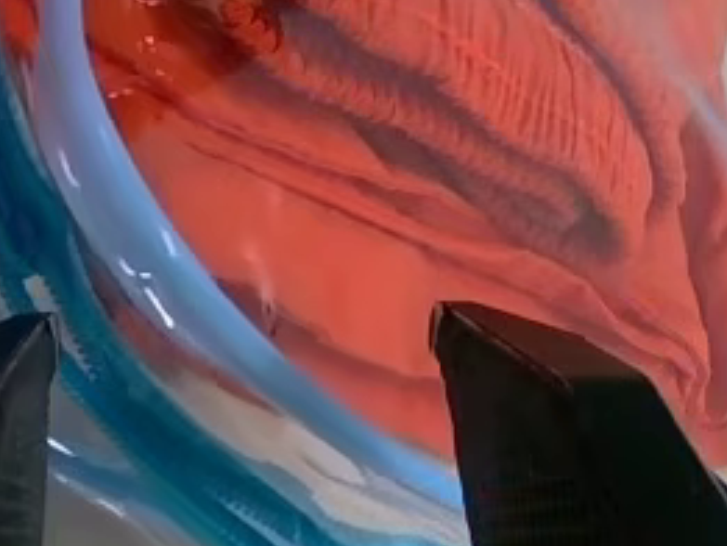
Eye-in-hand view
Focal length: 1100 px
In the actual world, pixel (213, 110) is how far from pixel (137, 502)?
About 45 mm
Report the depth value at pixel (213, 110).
About 123 mm
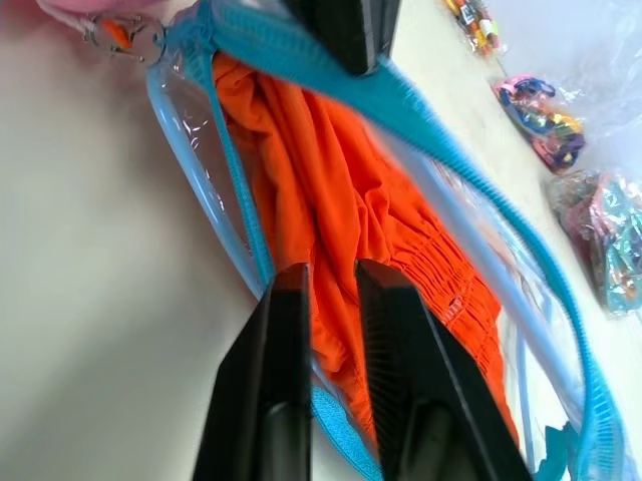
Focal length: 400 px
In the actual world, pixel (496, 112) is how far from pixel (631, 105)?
About 200 mm
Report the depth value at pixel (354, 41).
About 80 mm
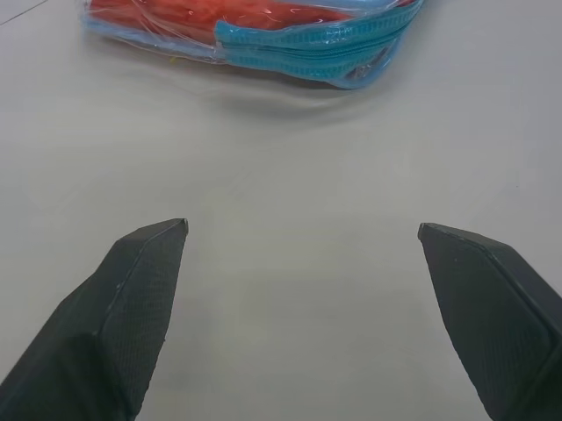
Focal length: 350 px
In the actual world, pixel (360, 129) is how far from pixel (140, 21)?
About 135 mm
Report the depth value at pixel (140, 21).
About 186 mm
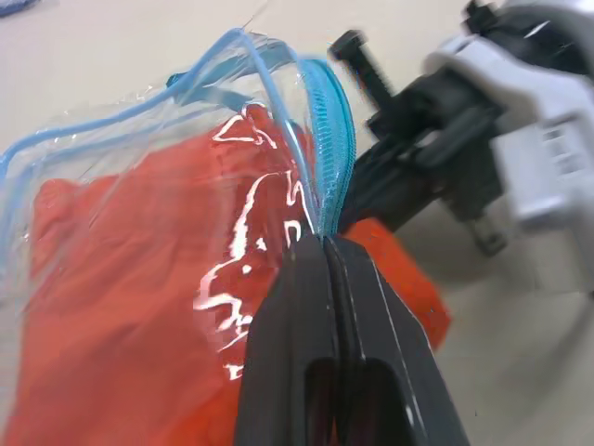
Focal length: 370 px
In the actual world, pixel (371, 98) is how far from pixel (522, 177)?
About 76 mm
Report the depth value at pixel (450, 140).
About 125 mm
